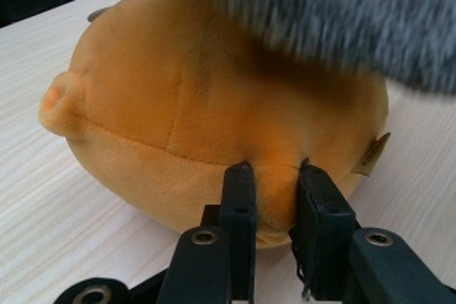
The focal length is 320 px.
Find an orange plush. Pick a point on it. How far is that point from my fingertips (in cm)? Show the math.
Where the fingertips would meet: pixel (274, 192), depth ≈ 11.2 cm
Orange plush: pixel (177, 103), depth ≈ 9.1 cm
Ahead = object depth - fingertip depth = 9.1 - 11.2 = -2.1 cm
Right of the fingertips ≈ -3.0 cm
Down from the fingertips ≈ -2.7 cm
Distance = √(ahead² + right² + down²) = √((-2.1)² + (-3.0)² + (-2.7)²) = 4.5 cm
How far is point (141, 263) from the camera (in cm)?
15.3
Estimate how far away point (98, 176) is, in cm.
11.3
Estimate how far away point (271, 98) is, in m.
0.090
